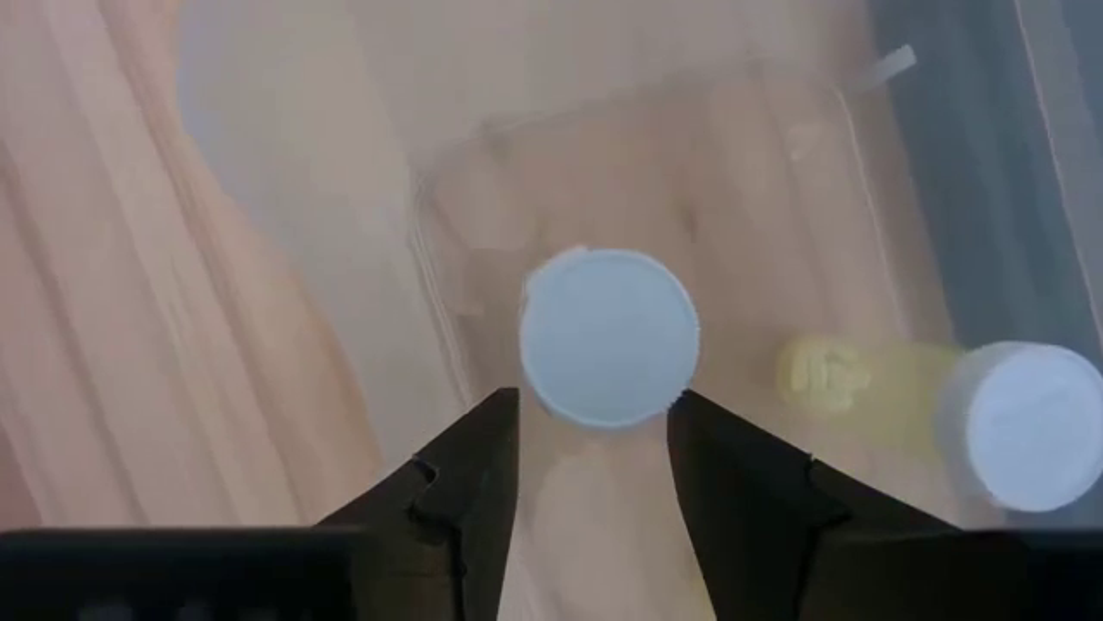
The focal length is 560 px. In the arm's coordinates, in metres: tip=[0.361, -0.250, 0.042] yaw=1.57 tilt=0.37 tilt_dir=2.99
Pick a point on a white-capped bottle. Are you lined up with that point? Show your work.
White-capped bottle: pixel (612, 337)
Going straight down, the gripper lands at: (602, 407)
Offset right in the picture ≈ -0.003 m
Offset up in the picture ≈ 0.015 m
Picture right, in the arm's axes = (cos(yaw), sin(yaw)) = (cos(1.57), sin(1.57)) = (0.001, 1.000)
Picture up, in the arm's axes = (-sin(yaw), cos(yaw)) = (-1.000, 0.001)
Move = offset right × picture right + offset up × picture up = -0.003 × (0.001, 1.000) + 0.015 × (-1.000, 0.001) = (-0.015, -0.003) m
Goal = tip + move = (0.361, -0.250) + (-0.015, -0.003) = (0.346, -0.253) m
Distance to move = √((-0.015)² + (-0.003)²) = 0.015 m
Lined up (within 0.02 m)? 0.015 < 0.02, so yes
